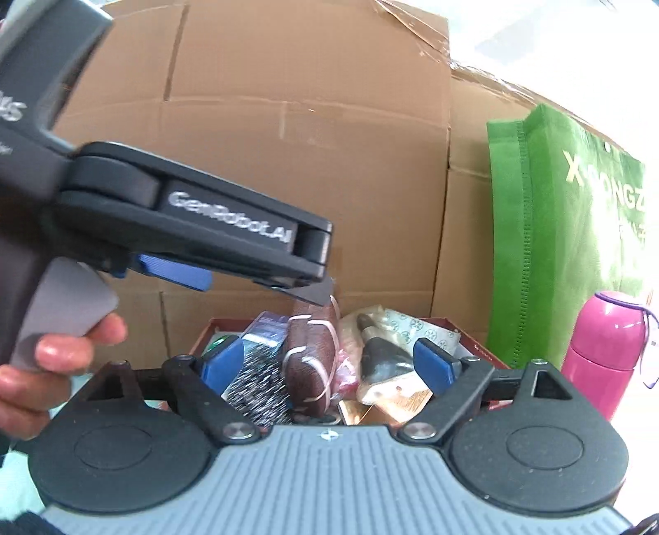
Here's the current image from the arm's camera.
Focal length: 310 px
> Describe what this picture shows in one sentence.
A hand holds a black GenRobot.AI device near the camera's own blue-tipped gripper, with a box of assorted small items, a green bag and a pink bottle in front of brown cardboard.
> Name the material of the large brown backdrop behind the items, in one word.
Cardboard
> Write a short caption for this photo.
A gripper faces a box of assorted items beside a green bag and a pink bottle.
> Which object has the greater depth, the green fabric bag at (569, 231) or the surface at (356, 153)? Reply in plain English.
The surface at (356, 153).
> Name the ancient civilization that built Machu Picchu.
The Inca
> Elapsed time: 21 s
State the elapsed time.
21 seconds
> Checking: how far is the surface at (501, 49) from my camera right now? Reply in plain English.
The camera is 324 mm from the surface at (501, 49).
